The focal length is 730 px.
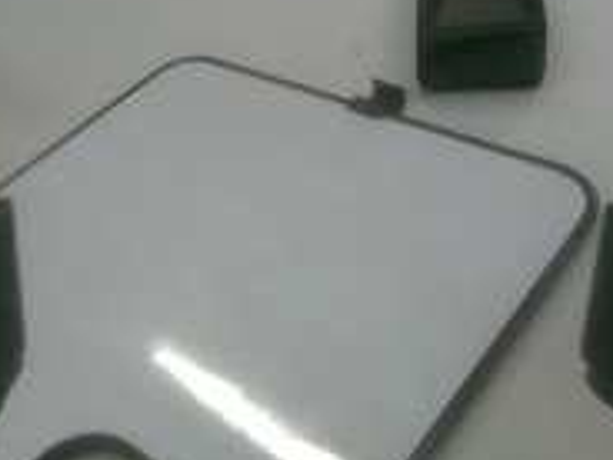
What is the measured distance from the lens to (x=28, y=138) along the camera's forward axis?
1.044 ft

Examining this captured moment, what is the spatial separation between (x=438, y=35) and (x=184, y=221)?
4.84 inches

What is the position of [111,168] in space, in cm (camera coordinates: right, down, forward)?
(-8.0, -2.5, 29.0)

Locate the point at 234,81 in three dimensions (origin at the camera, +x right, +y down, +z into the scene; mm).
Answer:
(-33, -67, 323)

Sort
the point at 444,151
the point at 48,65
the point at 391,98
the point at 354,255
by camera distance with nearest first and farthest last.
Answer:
the point at 354,255 < the point at 444,151 < the point at 391,98 < the point at 48,65

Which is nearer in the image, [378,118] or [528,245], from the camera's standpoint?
[528,245]

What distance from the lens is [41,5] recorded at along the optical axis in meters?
0.416

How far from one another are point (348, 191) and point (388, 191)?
0.014 meters

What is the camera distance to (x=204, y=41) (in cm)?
35.8

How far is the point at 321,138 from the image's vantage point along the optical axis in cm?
28.4

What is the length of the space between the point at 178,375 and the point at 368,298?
62mm

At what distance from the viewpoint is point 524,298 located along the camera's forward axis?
216mm

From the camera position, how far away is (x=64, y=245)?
261 millimetres

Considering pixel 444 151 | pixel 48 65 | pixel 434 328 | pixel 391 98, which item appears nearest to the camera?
pixel 434 328

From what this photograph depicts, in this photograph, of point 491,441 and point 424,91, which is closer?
point 491,441

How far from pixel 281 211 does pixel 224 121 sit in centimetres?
6.3

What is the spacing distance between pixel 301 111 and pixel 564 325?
0.446 feet

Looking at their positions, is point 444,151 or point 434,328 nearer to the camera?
point 434,328

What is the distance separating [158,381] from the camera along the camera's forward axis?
0.702ft

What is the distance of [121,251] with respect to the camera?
255 millimetres

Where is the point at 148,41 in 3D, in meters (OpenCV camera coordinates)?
(-0.083, -0.098, 0.366)

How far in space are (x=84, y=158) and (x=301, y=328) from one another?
13.3cm

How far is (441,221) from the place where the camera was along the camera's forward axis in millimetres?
245
